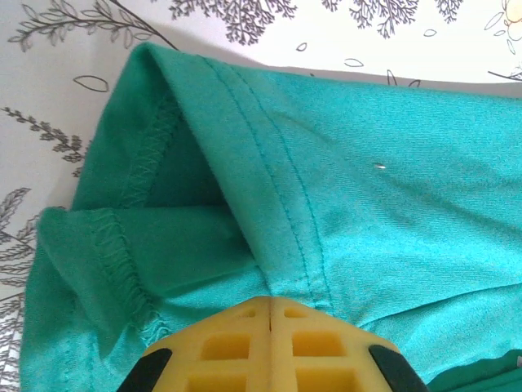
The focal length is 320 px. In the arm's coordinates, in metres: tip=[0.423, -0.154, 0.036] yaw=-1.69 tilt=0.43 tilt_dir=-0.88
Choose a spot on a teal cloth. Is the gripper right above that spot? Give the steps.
Teal cloth: pixel (236, 184)
Going straight down, the gripper lands at: (260, 297)
Offset right in the image: about -0.010 m
Offset up in the image: about 0.039 m
Image right, in the arm's axes = (cos(yaw), sin(yaw)) = (cos(-1.69), sin(-1.69)) = (-0.119, -0.993)
Image up, in the arm's axes = (-sin(yaw), cos(yaw)) = (0.993, -0.119)
Move = offset right * image right + offset up * image up = -0.010 * (-0.119, -0.993) + 0.039 * (0.993, -0.119) = (0.040, 0.005) m
New position = tip + move = (0.423, -0.154) + (0.040, 0.005) = (0.463, -0.149) m
Distance to move = sqrt(0.040^2 + 0.005^2) = 0.040 m
Lined up (within 0.02 m)? 0.040 >= 0.02, so no
